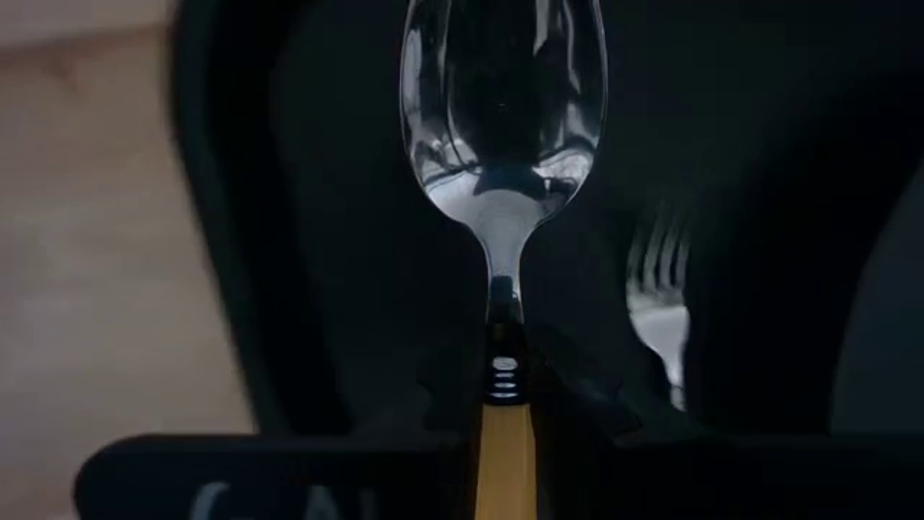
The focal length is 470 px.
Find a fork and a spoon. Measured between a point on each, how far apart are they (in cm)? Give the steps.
Fork: at (659, 252), depth: about 15.9 cm
Spoon: at (501, 57), depth: about 8.8 cm
Difference in the image plane: about 6.9 cm
Depth difference = 15.9 - 8.8 = 7.1 cm
Straight-line distance = sqrt(difference in the image plane^2 + depth difference^2) = sqrt(6.9^2 + 7.1^2) = 9.9 cm
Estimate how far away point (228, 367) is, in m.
0.145
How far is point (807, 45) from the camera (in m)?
0.158
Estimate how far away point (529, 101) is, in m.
0.090
